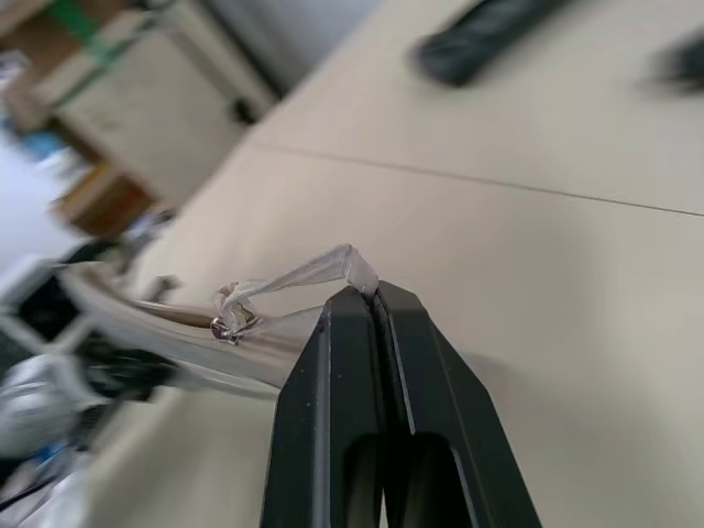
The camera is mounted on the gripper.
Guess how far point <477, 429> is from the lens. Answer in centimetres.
6.0
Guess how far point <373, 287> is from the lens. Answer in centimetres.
9.4
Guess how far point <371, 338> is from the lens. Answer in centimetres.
7.1
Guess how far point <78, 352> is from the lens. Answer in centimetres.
26.9
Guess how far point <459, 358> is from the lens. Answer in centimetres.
7.0
